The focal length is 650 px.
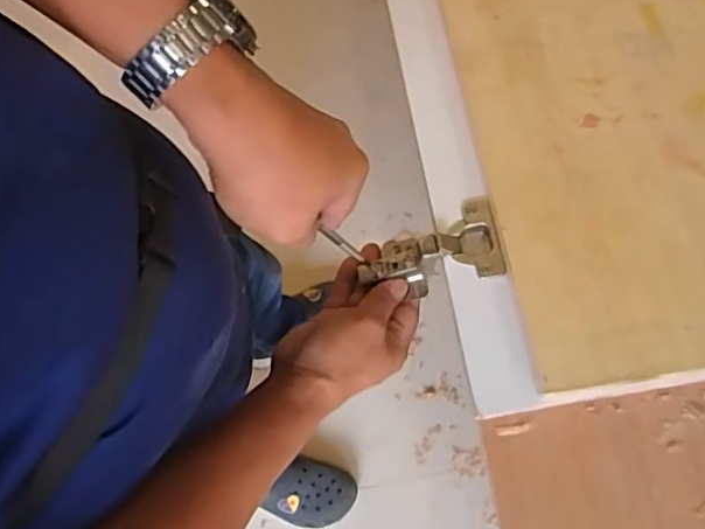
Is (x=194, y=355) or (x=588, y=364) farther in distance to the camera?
(x=588, y=364)

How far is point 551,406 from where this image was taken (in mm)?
453

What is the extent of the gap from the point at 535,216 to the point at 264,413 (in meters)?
0.23

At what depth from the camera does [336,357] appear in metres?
0.45

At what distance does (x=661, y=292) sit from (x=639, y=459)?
11.4 cm

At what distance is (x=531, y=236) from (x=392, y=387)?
2.715 feet

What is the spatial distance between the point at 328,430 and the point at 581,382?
86.8cm

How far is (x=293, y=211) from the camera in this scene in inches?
12.94

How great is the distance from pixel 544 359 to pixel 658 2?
1.047 ft

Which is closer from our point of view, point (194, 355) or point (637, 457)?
point (194, 355)

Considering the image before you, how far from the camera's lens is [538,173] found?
47.1cm

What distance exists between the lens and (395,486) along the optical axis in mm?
1175

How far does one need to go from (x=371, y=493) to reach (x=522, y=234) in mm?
838

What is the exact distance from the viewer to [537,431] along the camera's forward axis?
450mm

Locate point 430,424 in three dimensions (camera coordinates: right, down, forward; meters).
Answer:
(0.145, 0.296, 1.217)

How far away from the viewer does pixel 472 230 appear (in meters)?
0.49

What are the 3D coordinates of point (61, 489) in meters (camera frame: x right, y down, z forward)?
(-0.131, 0.101, 0.301)

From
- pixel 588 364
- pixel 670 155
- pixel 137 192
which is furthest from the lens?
pixel 670 155

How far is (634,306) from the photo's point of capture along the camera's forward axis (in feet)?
1.43

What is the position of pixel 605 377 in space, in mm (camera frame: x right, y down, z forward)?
(164, 73, 419)

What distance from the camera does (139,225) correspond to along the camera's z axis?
309 millimetres

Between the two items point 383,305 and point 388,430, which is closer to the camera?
point 383,305

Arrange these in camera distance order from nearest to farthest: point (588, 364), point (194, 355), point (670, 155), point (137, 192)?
1. point (137, 192)
2. point (194, 355)
3. point (588, 364)
4. point (670, 155)
